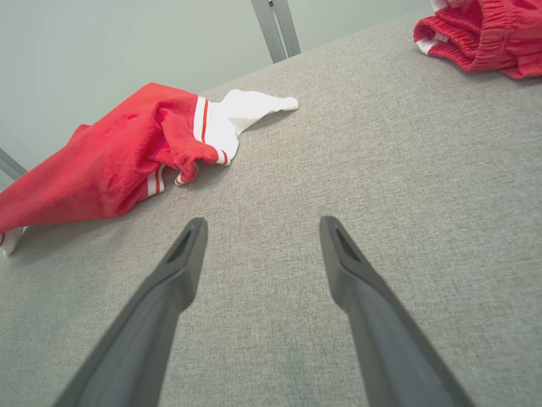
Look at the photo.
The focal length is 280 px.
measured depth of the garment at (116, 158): 243 millimeters
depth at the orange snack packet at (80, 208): orange snack packet not visible
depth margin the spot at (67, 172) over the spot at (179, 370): 83 millimeters
